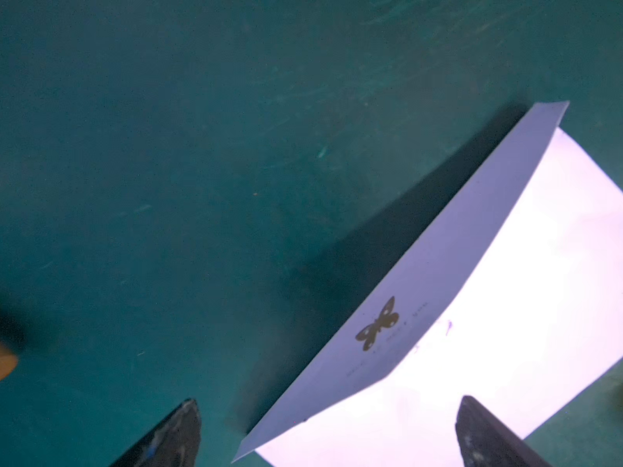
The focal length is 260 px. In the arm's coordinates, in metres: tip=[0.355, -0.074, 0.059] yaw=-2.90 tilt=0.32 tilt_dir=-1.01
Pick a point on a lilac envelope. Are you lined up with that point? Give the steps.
Lilac envelope: pixel (546, 283)
Going straight down, the gripper lands at: (334, 357)
Offset right in the image ≈ 0.102 m
Offset up in the image ≈ 0.028 m
Image right, in the arm's axes = (cos(yaw), sin(yaw)) = (cos(-2.90), sin(-2.90)) = (-0.971, -0.239)
Image up, in the arm's axes = (-sin(yaw), cos(yaw)) = (0.239, -0.971)
Move = offset right × image right + offset up × image up = 0.102 × (-0.971, -0.239) + 0.028 × (0.239, -0.971) = (-0.092, -0.052) m
Goal = tip + move = (0.355, -0.074) + (-0.092, -0.052) = (0.263, -0.126) m
Distance to move = √((-0.092)² + (-0.052)²) = 0.106 m
Lined up (within 0.02 m)? 0.106 ≥ 0.02, so no
